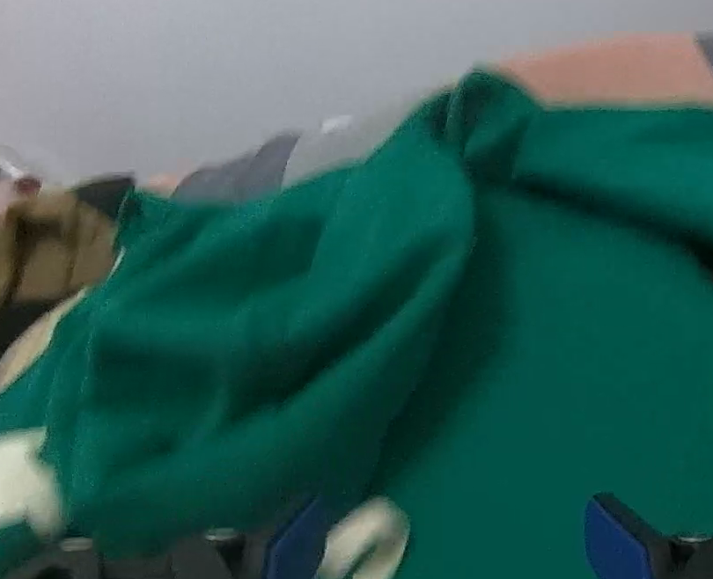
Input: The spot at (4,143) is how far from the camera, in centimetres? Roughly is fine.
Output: about 180 centimetres
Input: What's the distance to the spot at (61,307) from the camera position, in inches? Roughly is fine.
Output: about 25 inches
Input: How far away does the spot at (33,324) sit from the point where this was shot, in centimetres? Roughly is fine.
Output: about 65 centimetres
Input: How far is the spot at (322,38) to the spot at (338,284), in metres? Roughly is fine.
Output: about 1.40 metres
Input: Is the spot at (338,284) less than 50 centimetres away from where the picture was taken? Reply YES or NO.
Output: YES
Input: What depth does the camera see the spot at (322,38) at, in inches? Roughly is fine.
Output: about 61 inches
